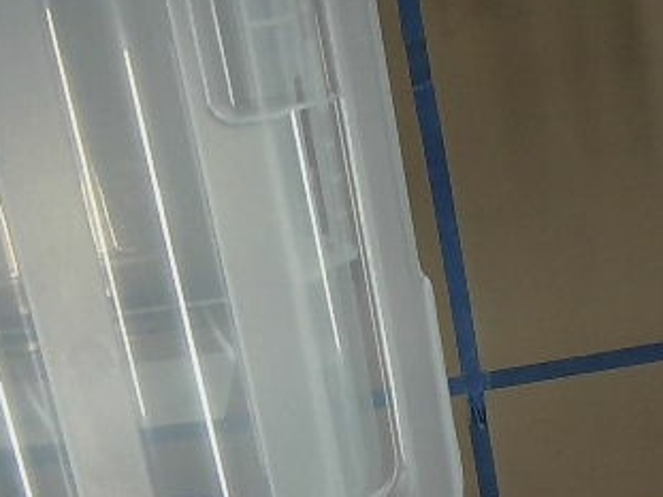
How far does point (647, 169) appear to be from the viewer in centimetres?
46.9

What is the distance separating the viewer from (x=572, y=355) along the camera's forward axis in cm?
50.2

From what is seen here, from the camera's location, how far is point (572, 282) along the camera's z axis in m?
0.490

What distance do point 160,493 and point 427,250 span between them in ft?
0.537

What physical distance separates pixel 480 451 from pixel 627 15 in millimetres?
236

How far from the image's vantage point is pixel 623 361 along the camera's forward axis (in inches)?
19.74

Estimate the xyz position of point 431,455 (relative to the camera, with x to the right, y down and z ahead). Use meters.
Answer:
(0.033, 0.067, 0.328)

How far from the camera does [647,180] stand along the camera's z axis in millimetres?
471

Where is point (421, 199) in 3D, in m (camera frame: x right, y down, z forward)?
(0.043, -0.024, 0.482)

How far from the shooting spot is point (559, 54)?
1.492ft

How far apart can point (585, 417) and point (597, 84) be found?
174 mm

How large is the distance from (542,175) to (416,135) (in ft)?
0.212

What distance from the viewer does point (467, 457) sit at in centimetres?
52.7

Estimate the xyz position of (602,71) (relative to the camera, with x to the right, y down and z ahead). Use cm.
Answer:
(12.8, -8.3, 45.5)

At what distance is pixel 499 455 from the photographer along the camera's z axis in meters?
0.523

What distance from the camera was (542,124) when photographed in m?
0.466
